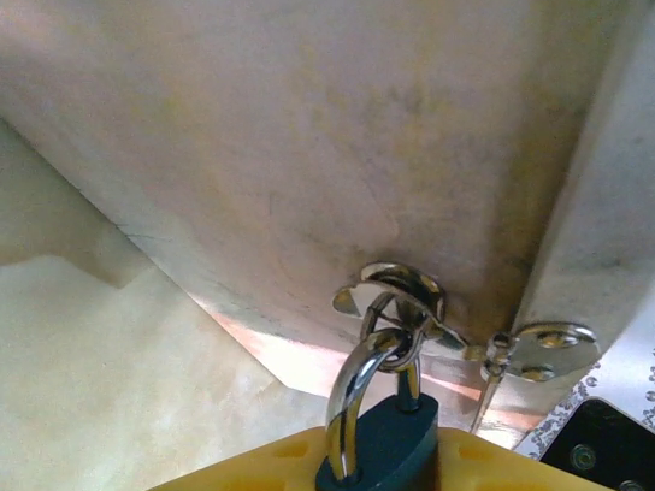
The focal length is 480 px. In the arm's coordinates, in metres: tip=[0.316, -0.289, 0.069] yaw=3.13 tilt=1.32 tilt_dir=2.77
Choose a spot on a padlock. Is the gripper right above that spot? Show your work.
Padlock: pixel (377, 468)
Spot straight below the gripper: (146, 387)
Gap right in the picture ≈ -0.012 m (measured parallel to the ground, though from here the point appears right of the landing spot)
Gap up in the picture ≈ 0.022 m (measured parallel to the ground, though from here the point appears below the landing spot)
Picture right, in the arm's axes = (cos(yaw), sin(yaw)) = (cos(3.13), sin(3.13)) = (-1.000, 0.012)
Picture up, in the arm's axes = (-sin(yaw), cos(yaw)) = (-0.012, -1.000)
Move = gap right * picture right + gap up * picture up = -0.012 * (-1.000, 0.012) + 0.022 * (-0.012, -1.000) = (0.012, -0.022) m
Target = tip + move = (0.316, -0.289) + (0.012, -0.022) = (0.328, -0.311) m
Length of the move = sqrt(0.012^2 + (-0.022)^2) = 0.025 m
Lined up (within 0.02 m)? 0.025 >= 0.02, so no
